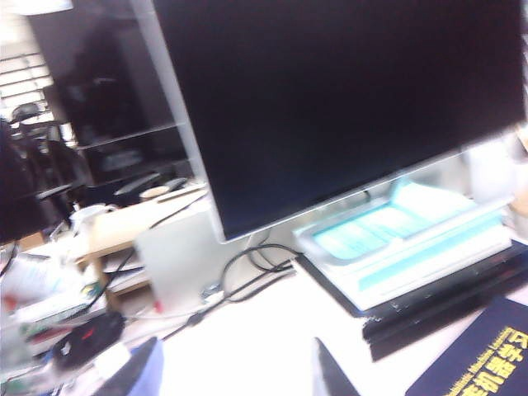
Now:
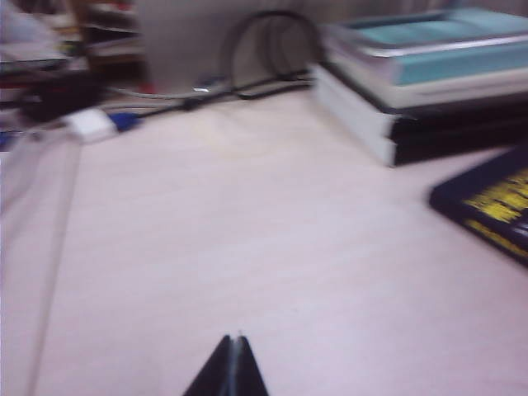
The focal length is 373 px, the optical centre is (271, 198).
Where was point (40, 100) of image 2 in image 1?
[70, 351]
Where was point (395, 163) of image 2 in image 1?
[375, 360]
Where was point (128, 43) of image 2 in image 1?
[139, 273]
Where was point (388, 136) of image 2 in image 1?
[360, 338]
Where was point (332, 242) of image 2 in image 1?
out of view
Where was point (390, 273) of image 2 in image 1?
out of view
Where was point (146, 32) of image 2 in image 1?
[153, 271]
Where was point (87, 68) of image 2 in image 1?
[107, 303]
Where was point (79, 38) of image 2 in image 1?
[99, 280]
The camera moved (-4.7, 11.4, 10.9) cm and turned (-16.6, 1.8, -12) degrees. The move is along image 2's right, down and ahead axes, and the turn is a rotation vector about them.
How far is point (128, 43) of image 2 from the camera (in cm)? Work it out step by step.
In image 1: (139, 273)
Lens distortion: small
With the camera's turn undone = (139, 273) rotated by (16.6, -1.8, 12) degrees = (125, 134)
Disparity in y = 134 − 43 = 91 px
Pixels from centre = 134 − 198 = -64 px
Depth = (focal length × move down − pixels from centre × move ahead) / disparity = (373 × 11.4 − (-64) × 10.9) / 91 = (4252.2 − (-697.6)) / 91 = 4949.8 / 91 = 54.4 cm
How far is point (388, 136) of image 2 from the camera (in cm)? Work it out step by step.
In image 1: (360, 338)
Lens distortion: small
With the camera's turn undone = (360, 338) rotated by (16.6, -1.8, 12) degrees = (324, 237)
Disparity in y = 237 − 136 = 101 px
Pixels from centre = 237 − 198 = 39 px
Depth = (focal length × move down − pixels from centre × move ahead) / disparity = (373 × 11.4 − 39 × 10.9) / 101 = (4252.2 − 425.1) / 101 = 3827.1 / 101 = 37.9 cm
